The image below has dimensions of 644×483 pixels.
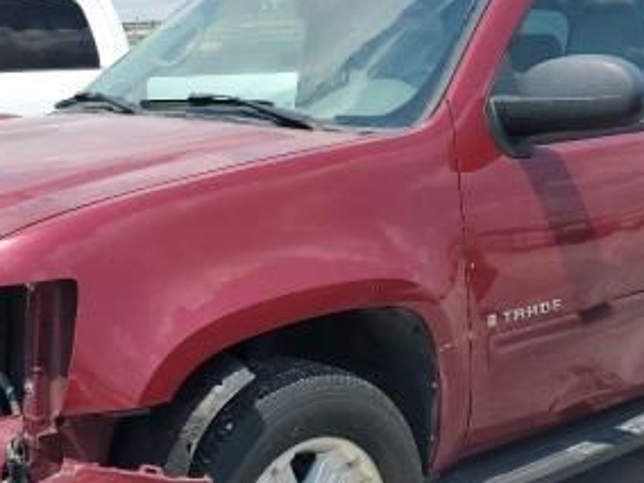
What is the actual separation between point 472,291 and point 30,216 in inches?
50.8

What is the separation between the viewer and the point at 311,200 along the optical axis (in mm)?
3031

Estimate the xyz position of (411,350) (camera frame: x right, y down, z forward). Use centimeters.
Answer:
(24, 29, 335)

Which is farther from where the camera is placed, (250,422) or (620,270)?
(620,270)

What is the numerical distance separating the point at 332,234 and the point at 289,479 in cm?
59

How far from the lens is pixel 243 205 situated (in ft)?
9.49

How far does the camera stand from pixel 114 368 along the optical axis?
101 inches

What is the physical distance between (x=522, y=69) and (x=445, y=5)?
29cm

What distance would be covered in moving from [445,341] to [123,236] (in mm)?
1054

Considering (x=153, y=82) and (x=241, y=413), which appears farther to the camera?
(x=153, y=82)

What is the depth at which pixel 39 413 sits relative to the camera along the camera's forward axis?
2.50 metres

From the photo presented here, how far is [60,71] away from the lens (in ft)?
26.2

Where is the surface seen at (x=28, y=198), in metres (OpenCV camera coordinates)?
(-0.63, -0.09, 2.73)

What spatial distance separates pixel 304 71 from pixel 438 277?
835 millimetres

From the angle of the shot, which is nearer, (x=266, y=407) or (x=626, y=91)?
(x=266, y=407)

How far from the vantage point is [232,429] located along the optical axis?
9.15ft

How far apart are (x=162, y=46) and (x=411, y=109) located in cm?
131

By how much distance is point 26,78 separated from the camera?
7.76m

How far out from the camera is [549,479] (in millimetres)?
3672

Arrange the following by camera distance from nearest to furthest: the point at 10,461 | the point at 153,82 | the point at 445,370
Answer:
the point at 10,461 → the point at 445,370 → the point at 153,82

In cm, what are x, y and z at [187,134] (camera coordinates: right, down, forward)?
(-36, -28, 337)

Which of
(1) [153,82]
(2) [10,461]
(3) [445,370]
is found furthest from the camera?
(1) [153,82]

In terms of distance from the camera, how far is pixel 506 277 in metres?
3.50
